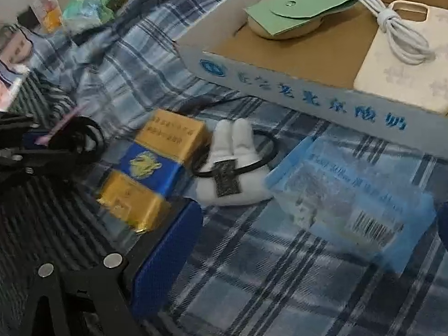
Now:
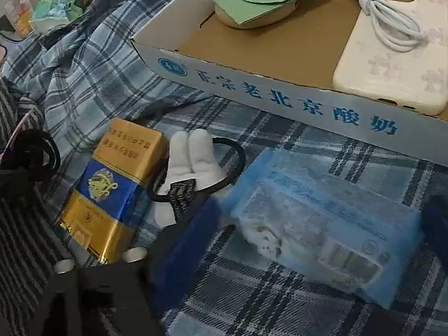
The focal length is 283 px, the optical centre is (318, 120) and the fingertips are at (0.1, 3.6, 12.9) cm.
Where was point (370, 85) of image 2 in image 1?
[385, 90]
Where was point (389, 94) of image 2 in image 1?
[401, 98]
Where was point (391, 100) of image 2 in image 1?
[403, 102]
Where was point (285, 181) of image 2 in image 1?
[323, 161]
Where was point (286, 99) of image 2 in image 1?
[315, 98]
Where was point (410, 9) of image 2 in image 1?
[421, 28]
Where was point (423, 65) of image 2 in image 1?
[431, 75]
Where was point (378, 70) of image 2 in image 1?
[392, 78]
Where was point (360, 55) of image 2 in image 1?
[377, 65]
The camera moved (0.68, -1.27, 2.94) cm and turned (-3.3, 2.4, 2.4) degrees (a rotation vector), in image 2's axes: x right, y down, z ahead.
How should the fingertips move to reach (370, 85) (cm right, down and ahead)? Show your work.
Same point in image 1: (385, 90)
Lens distortion: small
Without the rotation = (385, 90) rotated by (3.3, -2.4, -2.4) degrees = (371, 71)
Shift in y = 71 - 85 = -14 px
Pixels from centre = 71 - 120 = -49 px
Depth = (focal length × move down - pixels from centre × move ahead) / shift = (283 × (-1.27) - (-49) × 2.94) / (-14) = (-359.41 - (-144.06)) / (-14) = -215.35 / (-14) = 15.4 cm
Right of the camera = (x - centre x) × depth / focal length = (370 - 318) × 15.4 / 283 = 2.8 cm
Down from the camera = (y - centre y) × depth / focal length = (85 - 120) × 15.4 / 283 = -1.9 cm
Offset = (right, down, depth) - fingertips = (2.8, -1.9, 15.4) - (0.1, 3.6, 12.9) = (2.7, -5.5, 2.5) cm
Between the fingers? no
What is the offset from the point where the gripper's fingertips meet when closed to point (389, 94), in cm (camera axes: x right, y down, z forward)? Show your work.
Same point in image 1: (401, 98)
Lens distortion: small
Without the rotation = (401, 98) rotated by (3.3, -2.4, -2.4) degrees = (387, 79)
Shift in y = 79 - 94 = -15 px
Pixels from centre = 79 - 120 = -41 px
Depth = (focal length × move down - pixels from centre × move ahead) / shift = (283 × (-1.27) - (-41) × 2.94) / (-15) = (-359.41 - (-120.54)) / (-15) = -238.87 / (-15) = 15.9 cm
Right of the camera = (x - centre x) × depth / focal length = (389 - 318) × 15.9 / 283 = 4.0 cm
Down from the camera = (y - centre y) × depth / focal length = (94 - 120) × 15.9 / 283 = -1.5 cm
Offset = (right, down, depth) - fingertips = (4.0, -1.5, 15.9) - (0.1, 3.6, 12.9) = (3.9, -5.1, 3.0) cm
Between the fingers? no
